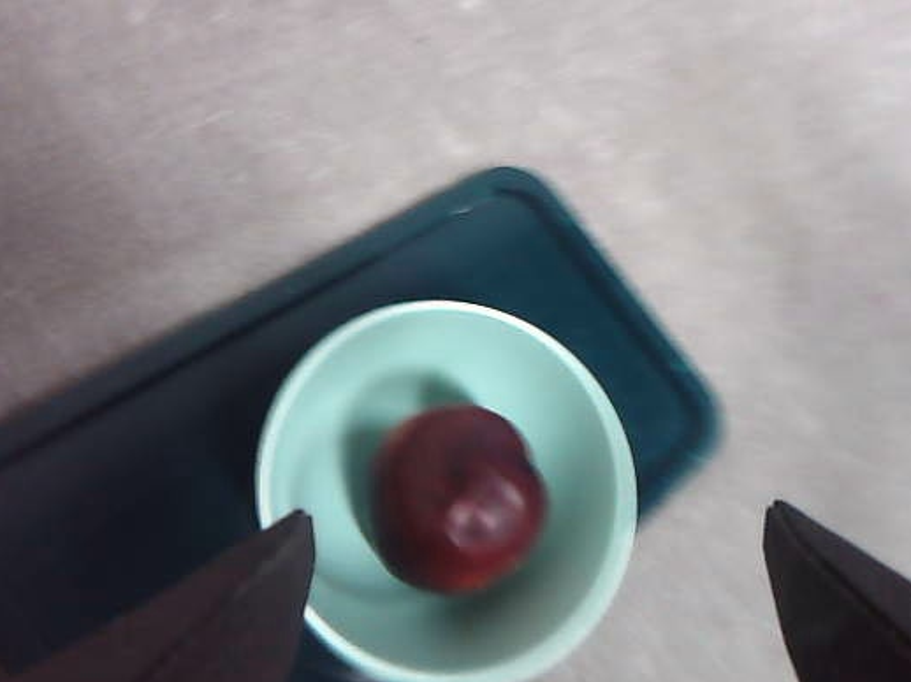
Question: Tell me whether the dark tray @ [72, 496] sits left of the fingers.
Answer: yep

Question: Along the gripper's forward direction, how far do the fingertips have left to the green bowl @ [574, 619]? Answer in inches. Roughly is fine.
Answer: 4 in

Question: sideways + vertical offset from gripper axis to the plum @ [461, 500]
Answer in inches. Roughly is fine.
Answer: left: 1 in / down: 3 in

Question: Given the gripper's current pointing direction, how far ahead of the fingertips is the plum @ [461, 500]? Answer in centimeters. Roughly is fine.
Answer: 12 cm

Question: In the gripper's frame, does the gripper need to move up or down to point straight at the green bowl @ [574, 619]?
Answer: down

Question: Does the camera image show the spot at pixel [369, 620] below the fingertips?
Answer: yep

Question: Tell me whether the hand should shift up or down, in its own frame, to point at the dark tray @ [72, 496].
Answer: down

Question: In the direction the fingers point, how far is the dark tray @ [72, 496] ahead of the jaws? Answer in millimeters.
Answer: 125 mm

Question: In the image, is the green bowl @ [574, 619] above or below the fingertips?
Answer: below

